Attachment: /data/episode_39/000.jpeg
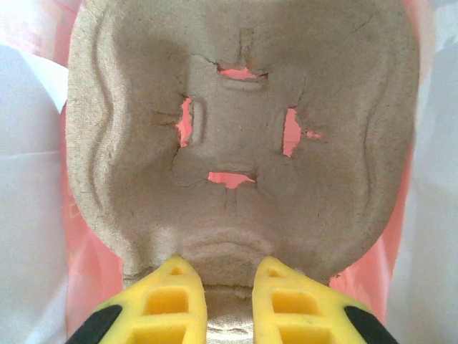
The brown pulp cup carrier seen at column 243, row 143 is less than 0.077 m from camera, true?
No
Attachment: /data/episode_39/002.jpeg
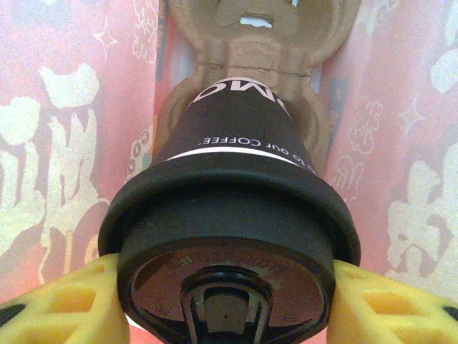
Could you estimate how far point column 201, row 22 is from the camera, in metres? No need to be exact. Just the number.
0.18
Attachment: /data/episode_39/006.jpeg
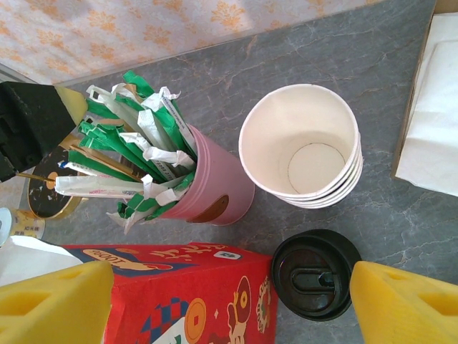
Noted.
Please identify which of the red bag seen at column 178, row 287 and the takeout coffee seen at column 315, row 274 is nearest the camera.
red bag
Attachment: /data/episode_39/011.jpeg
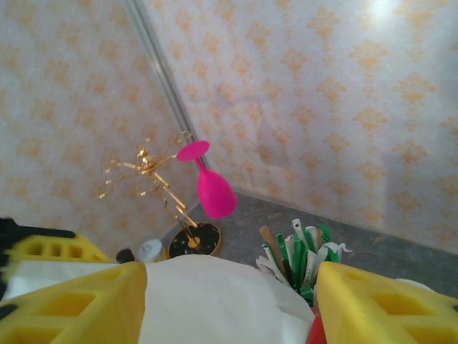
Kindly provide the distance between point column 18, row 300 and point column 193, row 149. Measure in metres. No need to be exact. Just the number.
0.53
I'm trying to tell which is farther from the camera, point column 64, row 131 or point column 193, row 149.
point column 64, row 131
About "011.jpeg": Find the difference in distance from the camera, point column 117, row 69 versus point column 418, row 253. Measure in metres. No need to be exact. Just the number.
0.16
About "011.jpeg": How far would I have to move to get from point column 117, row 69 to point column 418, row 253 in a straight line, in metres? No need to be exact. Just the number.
0.84
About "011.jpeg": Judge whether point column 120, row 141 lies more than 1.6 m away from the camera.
No
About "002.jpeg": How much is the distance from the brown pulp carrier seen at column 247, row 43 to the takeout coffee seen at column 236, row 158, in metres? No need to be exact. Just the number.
0.13
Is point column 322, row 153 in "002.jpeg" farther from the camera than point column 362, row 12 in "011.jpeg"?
No
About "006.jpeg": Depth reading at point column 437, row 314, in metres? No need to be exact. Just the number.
0.06
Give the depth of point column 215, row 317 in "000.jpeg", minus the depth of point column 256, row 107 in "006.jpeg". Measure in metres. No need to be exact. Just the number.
-0.14
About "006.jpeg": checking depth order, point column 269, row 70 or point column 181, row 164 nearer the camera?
point column 181, row 164
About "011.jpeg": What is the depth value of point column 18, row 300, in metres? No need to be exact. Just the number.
0.07
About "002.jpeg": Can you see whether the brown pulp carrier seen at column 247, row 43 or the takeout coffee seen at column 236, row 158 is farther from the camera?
brown pulp carrier
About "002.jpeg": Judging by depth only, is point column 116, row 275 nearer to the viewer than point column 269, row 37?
Yes
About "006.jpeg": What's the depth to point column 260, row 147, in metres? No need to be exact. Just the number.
0.24
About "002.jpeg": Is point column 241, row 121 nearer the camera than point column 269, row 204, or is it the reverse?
point column 269, row 204
